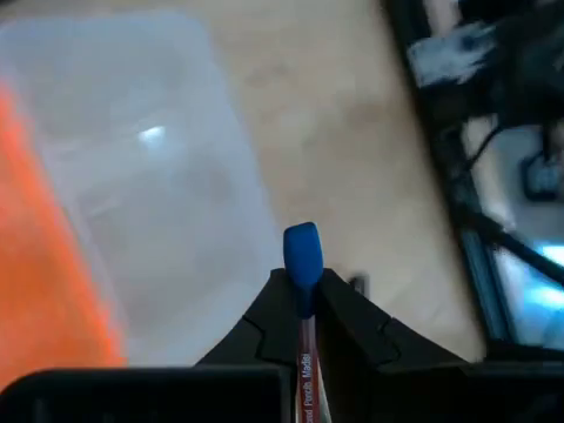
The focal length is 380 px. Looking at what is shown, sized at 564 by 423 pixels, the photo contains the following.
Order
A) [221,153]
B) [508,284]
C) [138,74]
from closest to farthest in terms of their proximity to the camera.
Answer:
1. [138,74]
2. [221,153]
3. [508,284]

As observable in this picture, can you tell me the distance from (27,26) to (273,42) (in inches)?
7.74

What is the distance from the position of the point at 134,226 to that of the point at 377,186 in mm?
273

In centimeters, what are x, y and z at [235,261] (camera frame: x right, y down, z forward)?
(-3.7, 4.0, 30.3)

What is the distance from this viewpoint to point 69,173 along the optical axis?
0.235m

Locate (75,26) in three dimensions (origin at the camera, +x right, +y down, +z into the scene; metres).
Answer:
(-0.136, -0.122, 0.243)

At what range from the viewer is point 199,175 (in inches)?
11.40

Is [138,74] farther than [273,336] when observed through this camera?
Yes

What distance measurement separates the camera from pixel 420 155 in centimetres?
48.7

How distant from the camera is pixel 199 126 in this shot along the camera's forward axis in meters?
0.294

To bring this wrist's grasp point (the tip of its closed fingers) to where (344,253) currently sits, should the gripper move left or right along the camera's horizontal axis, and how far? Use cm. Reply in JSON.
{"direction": "right", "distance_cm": 5.8}

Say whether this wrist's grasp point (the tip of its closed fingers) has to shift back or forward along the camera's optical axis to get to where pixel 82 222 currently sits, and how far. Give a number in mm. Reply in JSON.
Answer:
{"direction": "forward", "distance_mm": 127}

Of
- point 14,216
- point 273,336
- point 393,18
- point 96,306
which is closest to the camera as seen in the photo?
point 273,336

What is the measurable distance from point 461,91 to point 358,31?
0.138 meters

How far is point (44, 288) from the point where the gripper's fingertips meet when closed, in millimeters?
182

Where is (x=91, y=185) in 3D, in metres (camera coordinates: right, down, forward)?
(-0.125, -0.017, 0.242)

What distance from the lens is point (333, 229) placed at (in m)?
0.381

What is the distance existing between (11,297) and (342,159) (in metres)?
0.305

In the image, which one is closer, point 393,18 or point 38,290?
point 38,290

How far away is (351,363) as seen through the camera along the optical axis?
6.9 cm

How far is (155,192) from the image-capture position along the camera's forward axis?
26.8cm

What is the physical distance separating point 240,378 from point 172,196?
253mm

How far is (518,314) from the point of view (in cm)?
59.6

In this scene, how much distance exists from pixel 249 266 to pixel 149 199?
0.318 ft

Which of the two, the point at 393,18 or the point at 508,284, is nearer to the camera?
the point at 393,18

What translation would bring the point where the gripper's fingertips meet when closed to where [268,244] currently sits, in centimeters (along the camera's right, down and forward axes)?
(-1.7, 0.8, 21.4)

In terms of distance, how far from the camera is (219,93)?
0.309m
